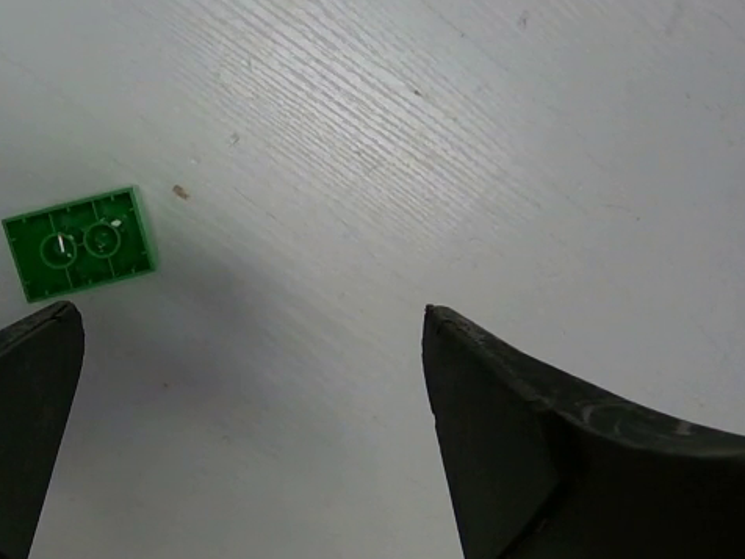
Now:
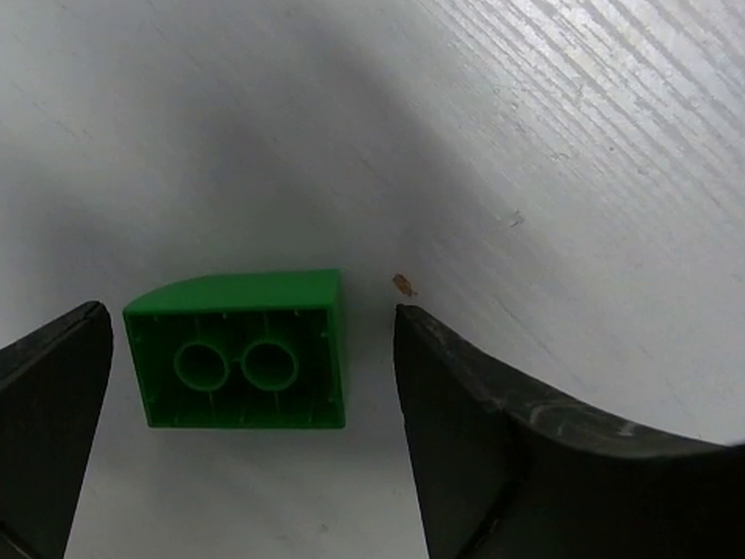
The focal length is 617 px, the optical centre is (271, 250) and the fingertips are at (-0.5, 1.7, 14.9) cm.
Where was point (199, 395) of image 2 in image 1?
[59, 272]
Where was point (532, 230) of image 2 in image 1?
[245, 144]
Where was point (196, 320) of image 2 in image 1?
[50, 215]
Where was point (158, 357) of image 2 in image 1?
[29, 250]
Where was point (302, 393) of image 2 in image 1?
[125, 252]
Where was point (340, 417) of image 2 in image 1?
[151, 263]
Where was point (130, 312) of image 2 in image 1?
[6, 221]
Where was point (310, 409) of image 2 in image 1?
[133, 263]
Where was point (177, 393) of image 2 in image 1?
[44, 274]
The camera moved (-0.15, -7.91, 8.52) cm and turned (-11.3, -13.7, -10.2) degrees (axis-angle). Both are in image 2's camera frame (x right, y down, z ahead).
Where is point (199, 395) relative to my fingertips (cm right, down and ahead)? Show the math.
Same point in image 1: (59, 272)
Lens distortion: small
Without the rotation = (59, 272) rotated by (11.3, 13.7, 10.2) degrees = (222, 127)
Shift in y = 127 - 395 = -268 px
Pixels from centre = 127 - 250 = -123 px
Depth = (focal length * move down - pixels from centre * move ahead) / shift = (617 * (-7.91) - (-123) * 8.52) / (-268) = (-4880.47 - (-1047.96)) / (-268) = -3832.51 / (-268) = 14.3 cm
Right of the camera = (x - centre x) * depth / focal length = (199 - 271) * 14.3 / 617 = -1.7 cm
Down from the camera = (y - centre y) * depth / focal length = (395 - 250) * 14.3 / 617 = 3.4 cm
From the fingertips = (right, down, depth) - fingertips = (-1.7, 3.4, 14.3) - (-0.5, 1.7, 14.9) = (-1.2, 1.7, -0.6) cm
If I closed now, would that point be between the fingertips? yes
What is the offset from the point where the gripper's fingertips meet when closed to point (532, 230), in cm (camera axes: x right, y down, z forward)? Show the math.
Same point in image 1: (245, 144)
Lens distortion: small
Without the rotation = (245, 144) rotated by (11.3, 13.7, 10.2) degrees = (429, 19)
Shift in y = 19 - 230 = -211 px
Pixels from centre = 19 - 250 = -231 px
Depth = (focal length * move down - pixels from centre * move ahead) / shift = (617 * (-7.91) - (-231) * 8.52) / (-211) = (-4880.47 - (-1968.12)) / (-211) = -2912.35 / (-211) = 13.8 cm
Right of the camera = (x - centre x) * depth / focal length = (532 - 271) * 13.8 / 617 = 5.8 cm
Down from the camera = (y - centre y) * depth / focal length = (230 - 250) * 13.8 / 617 = -0.4 cm
From the fingertips = (right, down, depth) - fingertips = (5.8, -0.4, 13.8) - (-0.5, 1.7, 14.9) = (6.3, -2.1, -1.1) cm
If I closed now, would that point be between the fingertips? no
